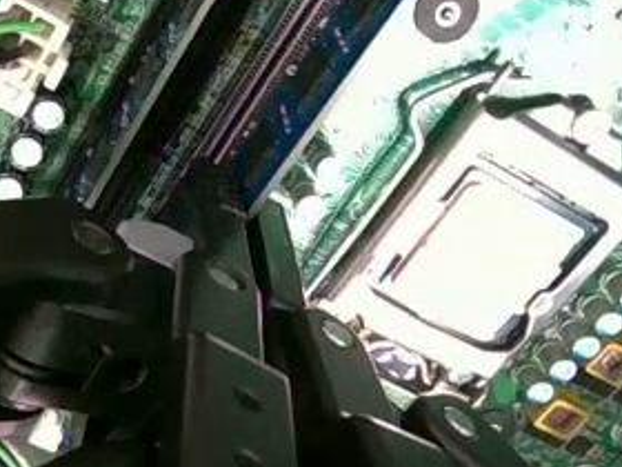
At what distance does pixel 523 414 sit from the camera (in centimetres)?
22.3

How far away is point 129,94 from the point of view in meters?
0.160

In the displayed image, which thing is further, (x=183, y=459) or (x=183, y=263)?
(x=183, y=263)

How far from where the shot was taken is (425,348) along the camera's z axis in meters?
0.204

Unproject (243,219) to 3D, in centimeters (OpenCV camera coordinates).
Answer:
(-1.2, -0.2, 15.5)

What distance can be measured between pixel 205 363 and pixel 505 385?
134mm

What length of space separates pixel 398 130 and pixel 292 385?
0.245 feet

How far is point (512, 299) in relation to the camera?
0.656 feet

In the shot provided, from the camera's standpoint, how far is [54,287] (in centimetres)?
10.5

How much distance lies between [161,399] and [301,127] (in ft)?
0.261

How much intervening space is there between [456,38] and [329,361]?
0.254 ft

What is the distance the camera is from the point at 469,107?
18.0 cm

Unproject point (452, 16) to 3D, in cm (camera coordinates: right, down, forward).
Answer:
(2.5, -4.0, 17.2)

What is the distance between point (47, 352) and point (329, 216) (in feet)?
0.298

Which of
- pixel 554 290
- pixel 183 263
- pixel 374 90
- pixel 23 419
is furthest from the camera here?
pixel 554 290

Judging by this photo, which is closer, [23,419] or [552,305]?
[23,419]

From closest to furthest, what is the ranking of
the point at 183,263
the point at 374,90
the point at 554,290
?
the point at 183,263 → the point at 374,90 → the point at 554,290

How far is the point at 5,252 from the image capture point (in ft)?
0.332

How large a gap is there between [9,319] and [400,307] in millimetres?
109

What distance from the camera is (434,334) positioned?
20.2cm

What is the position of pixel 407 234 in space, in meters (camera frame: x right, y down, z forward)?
(0.019, 0.000, 0.189)

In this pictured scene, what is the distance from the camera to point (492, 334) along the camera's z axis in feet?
0.669

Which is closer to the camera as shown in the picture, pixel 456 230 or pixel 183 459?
pixel 183 459
